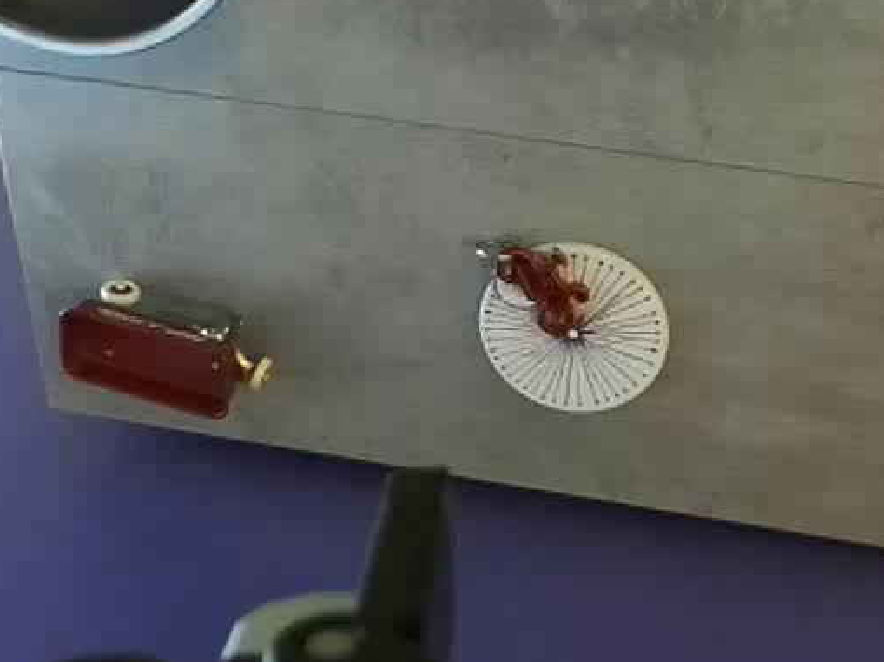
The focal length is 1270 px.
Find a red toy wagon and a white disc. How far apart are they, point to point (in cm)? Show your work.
Red toy wagon: pixel (146, 358), depth ≈ 67.0 cm
White disc: pixel (580, 377), depth ≈ 70.2 cm
Offset in the image plane ≈ 22.9 cm
Depth offset = 70.2 - 67.0 = 3.2 cm
Straight-line distance = √(offset in the image plane² + depth offset²) = √(22.9² + 3.2²) = 23.1 cm
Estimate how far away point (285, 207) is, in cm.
68.5
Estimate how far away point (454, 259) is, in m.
0.687
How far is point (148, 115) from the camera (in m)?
0.664
